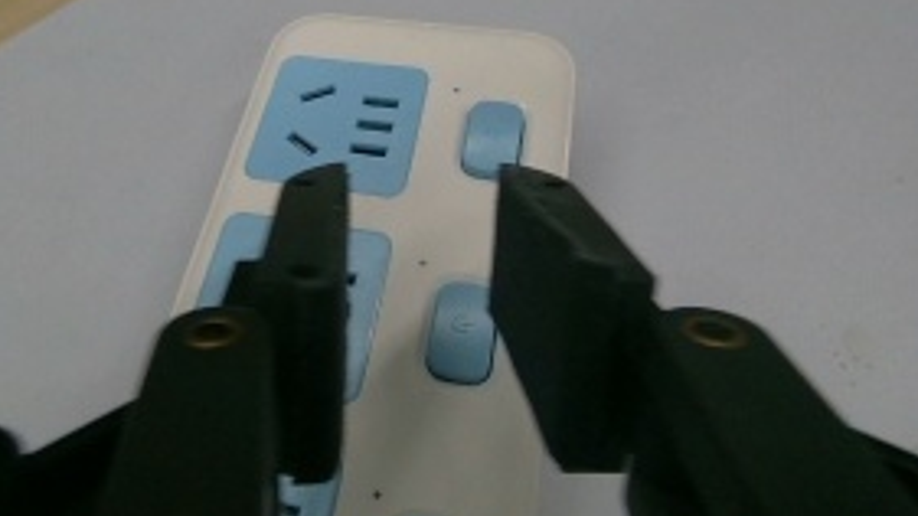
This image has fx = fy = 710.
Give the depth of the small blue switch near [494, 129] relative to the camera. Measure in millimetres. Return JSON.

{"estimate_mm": 146}

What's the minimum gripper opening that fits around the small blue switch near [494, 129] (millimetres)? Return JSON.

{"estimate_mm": 12}

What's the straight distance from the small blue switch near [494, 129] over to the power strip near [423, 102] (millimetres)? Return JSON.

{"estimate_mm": 17}

